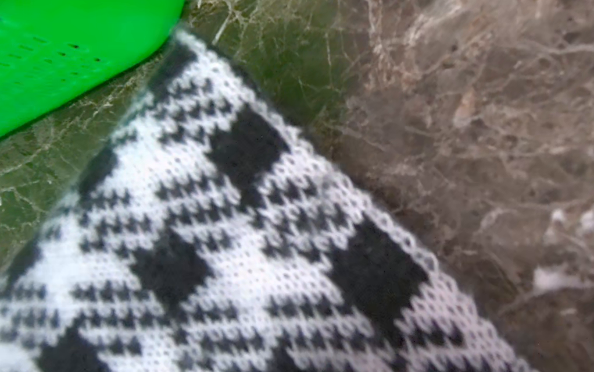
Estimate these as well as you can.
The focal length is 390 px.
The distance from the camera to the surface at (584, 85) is 103 mm.
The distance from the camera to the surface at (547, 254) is 99 mm.
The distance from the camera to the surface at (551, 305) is 96 mm.
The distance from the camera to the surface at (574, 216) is 97 mm.
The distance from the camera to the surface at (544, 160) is 105 mm.
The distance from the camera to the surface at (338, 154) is 145 mm.
